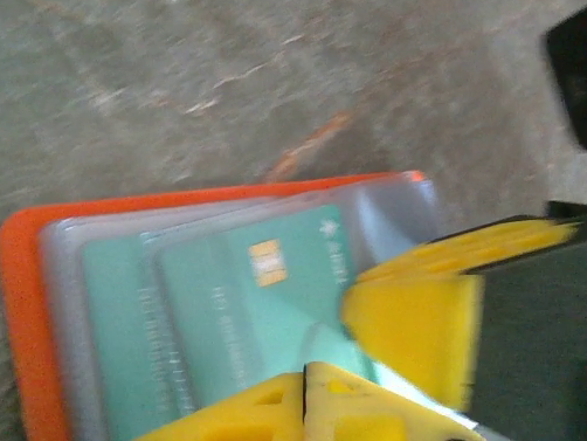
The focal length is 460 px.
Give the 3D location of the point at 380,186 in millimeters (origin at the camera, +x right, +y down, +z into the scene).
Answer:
(30, -12, 158)

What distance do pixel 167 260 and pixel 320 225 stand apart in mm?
47

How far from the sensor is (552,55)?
146mm

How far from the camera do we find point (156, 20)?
0.125 m

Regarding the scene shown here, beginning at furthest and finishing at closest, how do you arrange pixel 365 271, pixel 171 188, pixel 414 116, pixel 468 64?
1. pixel 468 64
2. pixel 414 116
3. pixel 365 271
4. pixel 171 188

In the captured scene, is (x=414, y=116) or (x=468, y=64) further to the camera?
(x=468, y=64)

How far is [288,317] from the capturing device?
122mm

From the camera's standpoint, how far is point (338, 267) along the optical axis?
135mm

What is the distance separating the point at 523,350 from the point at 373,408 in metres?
0.054

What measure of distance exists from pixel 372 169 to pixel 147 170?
0.090 metres

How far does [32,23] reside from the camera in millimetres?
104

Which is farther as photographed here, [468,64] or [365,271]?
[468,64]

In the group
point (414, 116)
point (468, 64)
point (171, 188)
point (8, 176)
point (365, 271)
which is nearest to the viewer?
point (8, 176)

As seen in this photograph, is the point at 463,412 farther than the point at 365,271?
No

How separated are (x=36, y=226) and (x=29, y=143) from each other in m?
0.018

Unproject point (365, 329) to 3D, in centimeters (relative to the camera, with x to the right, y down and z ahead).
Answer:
(2.0, 3.0, 12.7)

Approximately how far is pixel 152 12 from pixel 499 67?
0.724ft

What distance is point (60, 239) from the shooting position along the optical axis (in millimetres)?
97

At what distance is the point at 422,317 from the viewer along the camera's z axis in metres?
0.114

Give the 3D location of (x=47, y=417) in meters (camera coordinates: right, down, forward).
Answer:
(-0.049, 0.039, 0.093)

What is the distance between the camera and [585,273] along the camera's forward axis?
0.337 ft

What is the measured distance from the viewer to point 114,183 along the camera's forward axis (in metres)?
0.111

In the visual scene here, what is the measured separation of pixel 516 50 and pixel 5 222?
304 mm
